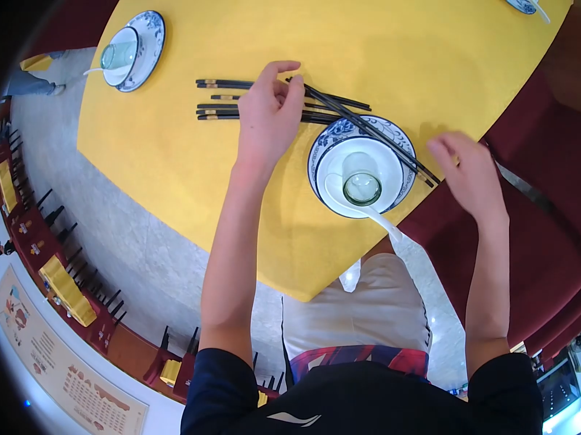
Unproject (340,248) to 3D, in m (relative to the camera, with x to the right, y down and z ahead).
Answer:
(0.095, 0.059, 0.416)

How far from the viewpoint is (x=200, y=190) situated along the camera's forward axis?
39.1cm

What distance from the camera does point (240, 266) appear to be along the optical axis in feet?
0.893

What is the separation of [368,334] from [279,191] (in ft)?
1.205

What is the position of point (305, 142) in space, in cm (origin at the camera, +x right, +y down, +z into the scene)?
(2.1, -11.2, 32.2)

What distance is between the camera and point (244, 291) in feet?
0.946

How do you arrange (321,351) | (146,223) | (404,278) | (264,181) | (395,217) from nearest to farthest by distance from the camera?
(264,181), (395,217), (321,351), (404,278), (146,223)

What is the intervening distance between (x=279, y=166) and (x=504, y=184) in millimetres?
682

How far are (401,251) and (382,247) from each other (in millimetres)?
792

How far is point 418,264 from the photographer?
1344mm

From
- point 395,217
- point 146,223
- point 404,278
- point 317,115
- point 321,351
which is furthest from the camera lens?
point 146,223

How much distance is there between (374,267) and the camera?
0.597 metres

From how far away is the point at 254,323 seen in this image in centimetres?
203.7

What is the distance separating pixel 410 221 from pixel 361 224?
1.545 ft

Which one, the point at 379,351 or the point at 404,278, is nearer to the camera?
the point at 379,351

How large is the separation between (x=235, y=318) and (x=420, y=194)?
355 mm

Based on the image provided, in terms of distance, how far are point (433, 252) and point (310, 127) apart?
25.60 inches

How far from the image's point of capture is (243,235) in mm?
265

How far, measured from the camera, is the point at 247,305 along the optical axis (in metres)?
0.308

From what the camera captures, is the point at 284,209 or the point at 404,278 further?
the point at 404,278

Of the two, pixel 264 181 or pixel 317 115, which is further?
pixel 317 115

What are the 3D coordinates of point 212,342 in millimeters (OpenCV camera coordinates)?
(-111, 166, 254)

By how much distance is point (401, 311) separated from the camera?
1.486 feet
